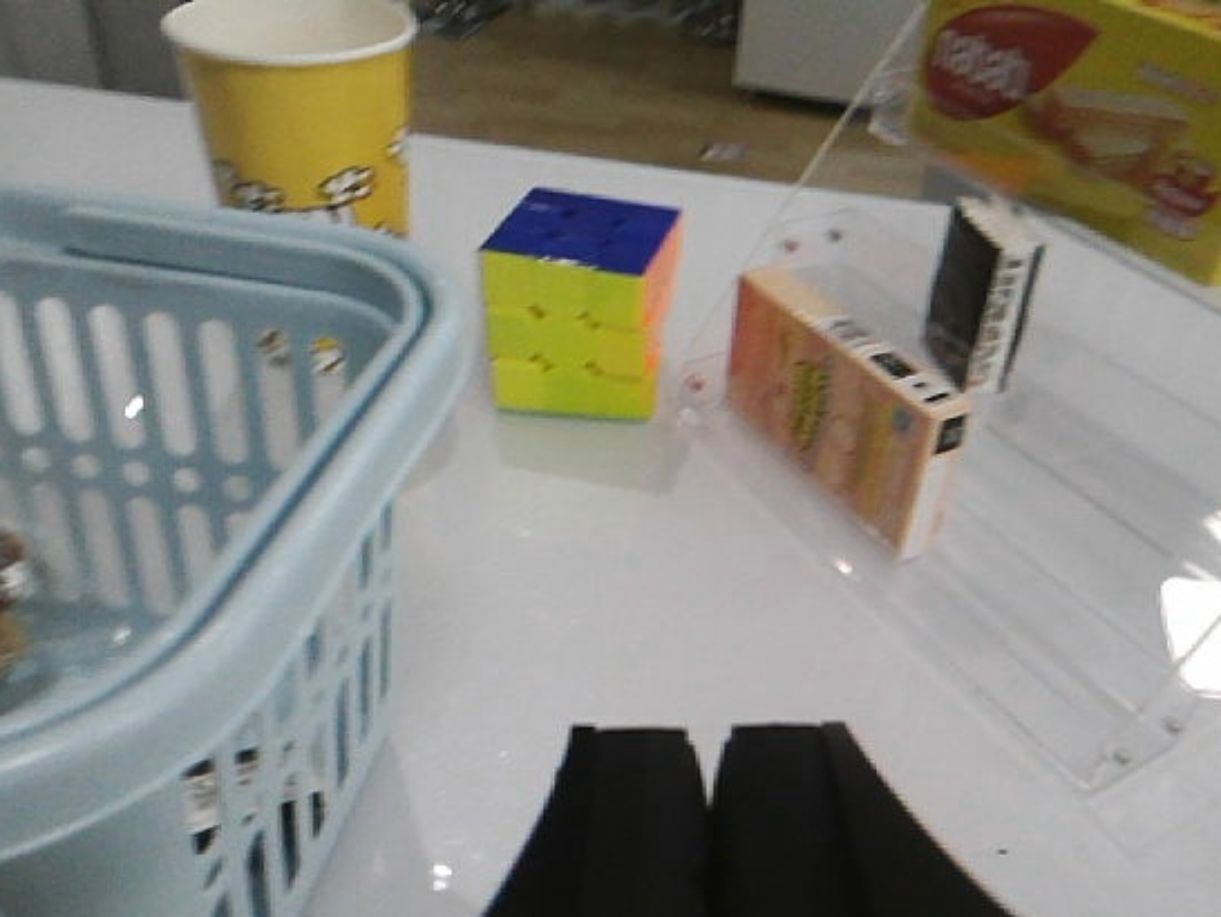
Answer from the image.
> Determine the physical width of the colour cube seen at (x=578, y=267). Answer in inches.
Around 3.8 inches
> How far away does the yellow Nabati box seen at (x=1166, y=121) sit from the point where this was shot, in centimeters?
Around 44.2 centimeters
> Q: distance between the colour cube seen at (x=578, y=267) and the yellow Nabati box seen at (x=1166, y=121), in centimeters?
Around 27.2 centimeters
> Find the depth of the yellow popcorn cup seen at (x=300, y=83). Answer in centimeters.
Around 51.5 centimeters
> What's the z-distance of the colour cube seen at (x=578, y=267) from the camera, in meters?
Around 0.554 meters
